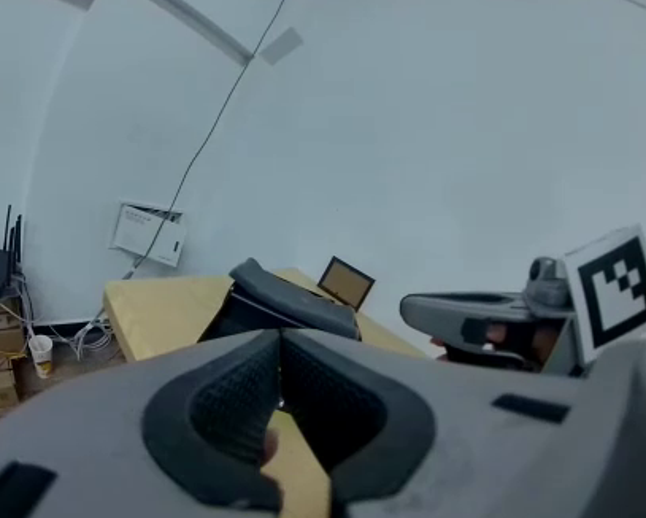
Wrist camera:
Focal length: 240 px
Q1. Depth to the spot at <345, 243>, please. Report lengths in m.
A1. About 0.767 metres

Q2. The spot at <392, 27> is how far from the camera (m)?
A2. About 0.619 metres

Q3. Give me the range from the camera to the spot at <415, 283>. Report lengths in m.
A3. About 0.690 metres

